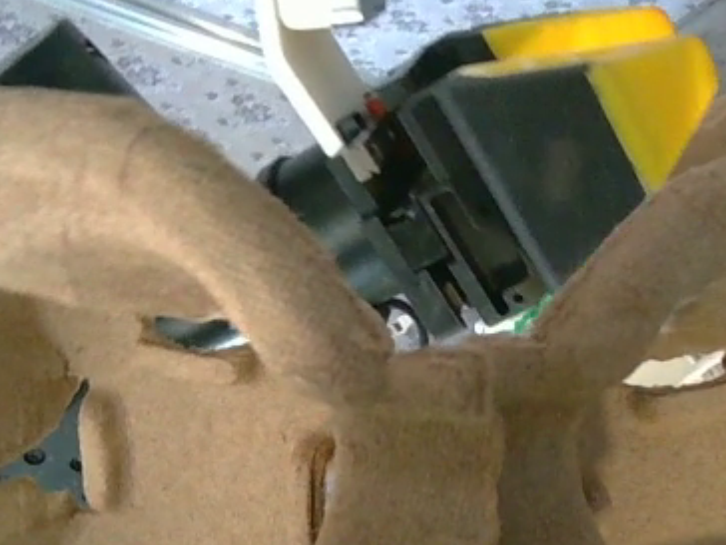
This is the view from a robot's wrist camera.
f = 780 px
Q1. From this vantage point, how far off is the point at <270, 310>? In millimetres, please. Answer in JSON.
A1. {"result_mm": 67}

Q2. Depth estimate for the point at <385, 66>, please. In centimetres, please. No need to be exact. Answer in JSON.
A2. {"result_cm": 99}

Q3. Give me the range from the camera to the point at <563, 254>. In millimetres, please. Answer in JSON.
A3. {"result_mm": 192}

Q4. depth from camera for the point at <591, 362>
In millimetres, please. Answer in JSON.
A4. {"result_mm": 68}

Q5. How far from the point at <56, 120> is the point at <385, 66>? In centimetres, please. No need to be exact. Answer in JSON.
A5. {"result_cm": 95}

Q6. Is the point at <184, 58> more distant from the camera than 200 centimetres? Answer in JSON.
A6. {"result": false}

